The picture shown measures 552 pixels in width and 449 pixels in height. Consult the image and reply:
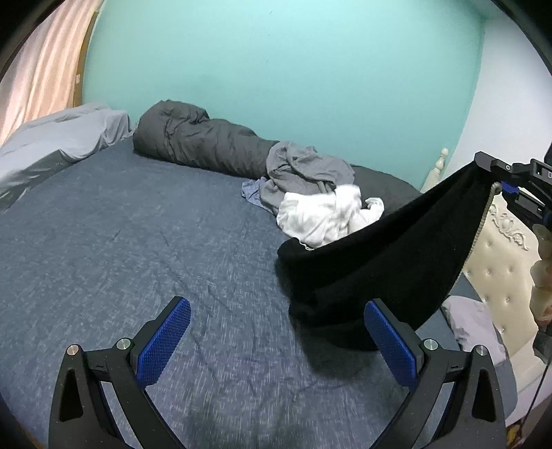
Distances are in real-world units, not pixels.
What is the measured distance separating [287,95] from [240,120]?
12.06 inches

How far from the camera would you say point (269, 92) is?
39.40 inches

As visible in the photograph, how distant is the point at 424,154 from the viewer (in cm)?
114.1

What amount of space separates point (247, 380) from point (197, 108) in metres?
1.162

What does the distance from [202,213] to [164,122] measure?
0.530 metres

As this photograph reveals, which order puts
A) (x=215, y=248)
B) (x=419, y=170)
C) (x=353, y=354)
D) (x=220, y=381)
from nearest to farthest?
1. (x=220, y=381)
2. (x=353, y=354)
3. (x=215, y=248)
4. (x=419, y=170)

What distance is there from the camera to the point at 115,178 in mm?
597

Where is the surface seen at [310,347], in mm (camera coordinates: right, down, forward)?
(69, 226, 386)

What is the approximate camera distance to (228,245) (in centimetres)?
54.7

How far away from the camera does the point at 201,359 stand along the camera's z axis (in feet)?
0.995

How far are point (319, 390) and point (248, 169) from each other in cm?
81.1

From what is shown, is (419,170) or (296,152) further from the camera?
(419,170)

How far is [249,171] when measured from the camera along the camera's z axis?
86.3 cm

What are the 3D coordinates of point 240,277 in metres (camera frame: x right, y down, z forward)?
(-0.082, 0.094, 0.476)

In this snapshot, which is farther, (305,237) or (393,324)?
(305,237)

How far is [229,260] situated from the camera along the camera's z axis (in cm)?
50.5

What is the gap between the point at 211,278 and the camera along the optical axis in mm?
444

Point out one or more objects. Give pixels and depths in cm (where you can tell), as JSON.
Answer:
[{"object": "grey garment", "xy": [307, 169], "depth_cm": 82.4}, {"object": "white garment", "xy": [321, 214], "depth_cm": 63.0}, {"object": "pale sheet", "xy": [59, 138]}, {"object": "blue bed", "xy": [138, 225], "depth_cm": 48.3}, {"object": "black garment", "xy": [386, 263]}, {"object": "rolled dark grey duvet", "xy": [207, 145], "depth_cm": 79.5}]
